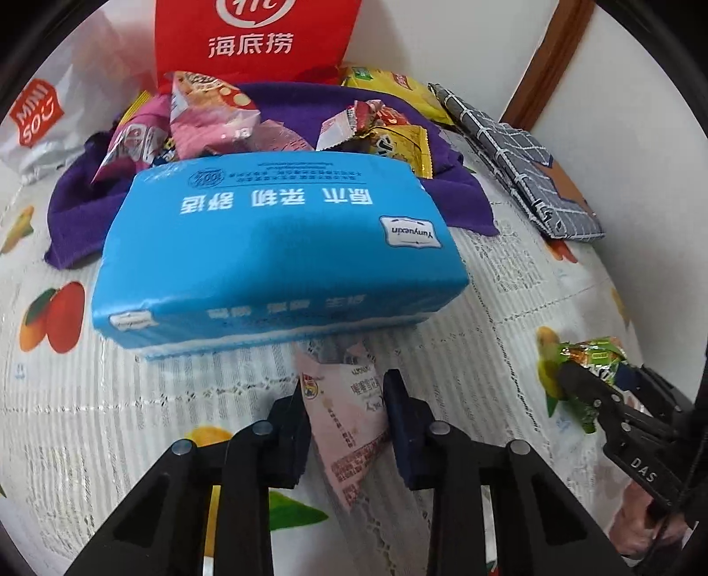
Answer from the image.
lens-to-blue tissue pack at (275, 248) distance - 8.8cm
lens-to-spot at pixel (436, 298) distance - 11.6cm
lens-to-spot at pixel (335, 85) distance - 24.3cm
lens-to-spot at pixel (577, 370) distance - 12.5cm
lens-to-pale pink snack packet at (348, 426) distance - 10.1cm
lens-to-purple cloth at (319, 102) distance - 25.1cm
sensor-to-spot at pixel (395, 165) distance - 13.0cm
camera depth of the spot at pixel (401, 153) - 17.0cm
